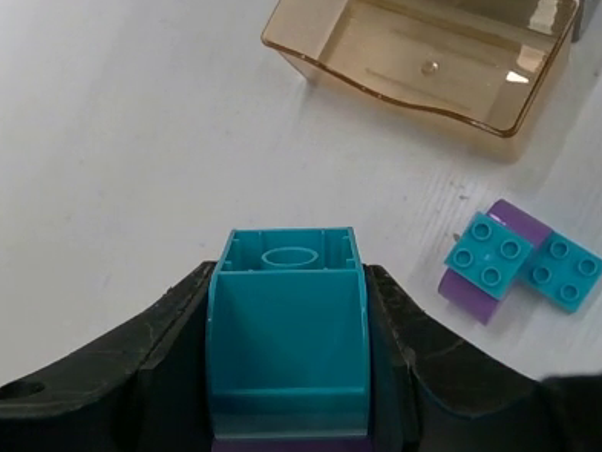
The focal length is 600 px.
Point [365, 189] or the teal lego at [288, 296]: which one is nearer the camera? the teal lego at [288, 296]
Estimate how far from the lens the loose legos at [520, 264] is. Report lengths in inches. 11.2 in
Which is closest to the camera between point [91, 215] and point [308, 350]? point [308, 350]
between point [32, 32] and point [337, 134] which is further from camera point [32, 32]
Can you estimate how far the loose legos at [520, 264] is from the teal lego at [288, 296]? Report lengths in inches. 7.6 in
